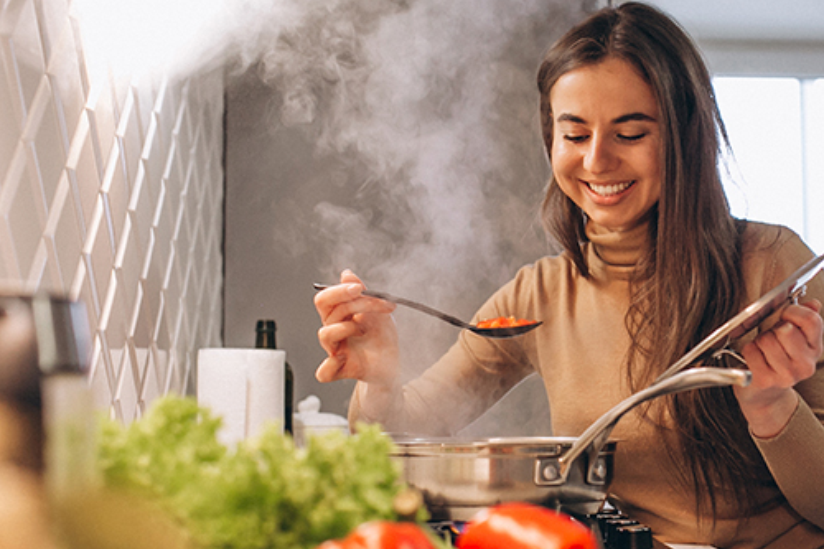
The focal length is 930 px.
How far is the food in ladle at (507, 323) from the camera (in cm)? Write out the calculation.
Endpoints: (476, 323), (539, 321)
Real size ~ 11.0 cm
Size in pixels = sqrt((539 - 476)**2 + (323 - 321)**2) = 63 px
Depth = focal length * real size / size in pixels = 930 * 11.0 / 63 = 162.4 cm
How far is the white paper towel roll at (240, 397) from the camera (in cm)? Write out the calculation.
Endpoints: (234, 348), (234, 446)
Real size ~ 13.3 cm
Size in pixels = 446 - 348 = 98 px
Depth = focal length * real size / size in pixels = 930 * 13.3 / 98 = 126.2 cm
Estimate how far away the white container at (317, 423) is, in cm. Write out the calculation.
Endpoints: (292, 423), (348, 423)
Real size ~ 10.4 cm
Size in pixels = 348 - 292 = 56 px
Depth = focal length * real size / size in pixels = 930 * 10.4 / 56 = 172.7 cm
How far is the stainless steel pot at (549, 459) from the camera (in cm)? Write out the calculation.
Endpoints: (396, 464), (749, 379)
Real size ~ 37.4 cm
Size in pixels = sqrt((749 - 396)**2 + (464 - 379)**2) = 363 px
Depth = focal length * real size / size in pixels = 930 * 37.4 / 363 = 95.8 cm
